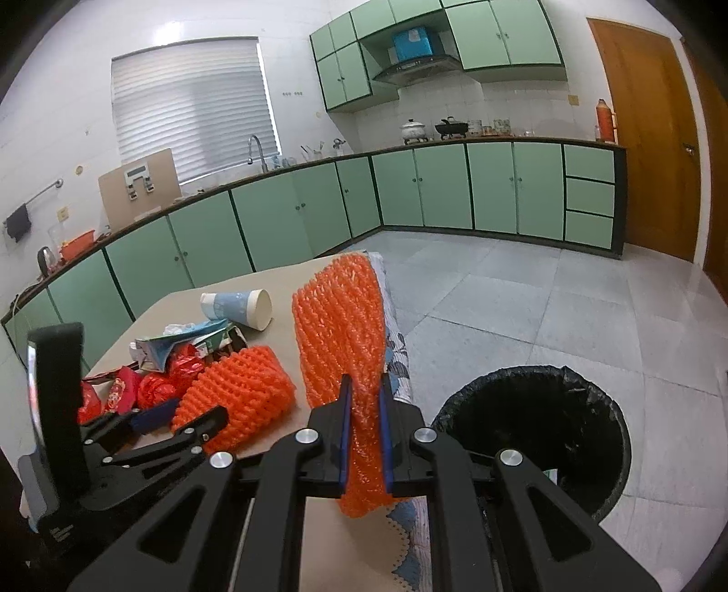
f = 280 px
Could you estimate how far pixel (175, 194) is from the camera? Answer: about 1.42m
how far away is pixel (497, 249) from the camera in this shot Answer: about 1.75m
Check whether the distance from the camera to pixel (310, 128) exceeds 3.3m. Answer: no
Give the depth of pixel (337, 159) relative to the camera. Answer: about 2.09m
